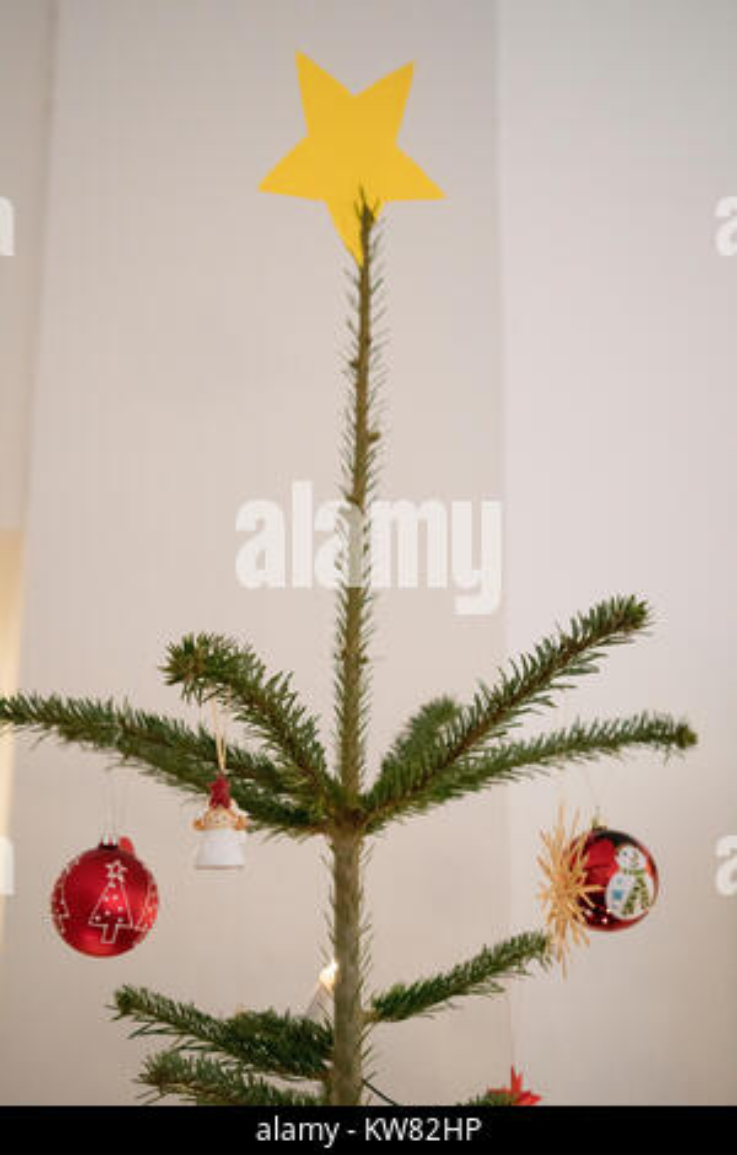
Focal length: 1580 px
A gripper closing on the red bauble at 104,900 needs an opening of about 6 cm.
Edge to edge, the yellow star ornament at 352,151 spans 10 cm.
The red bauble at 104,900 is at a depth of 86 cm.
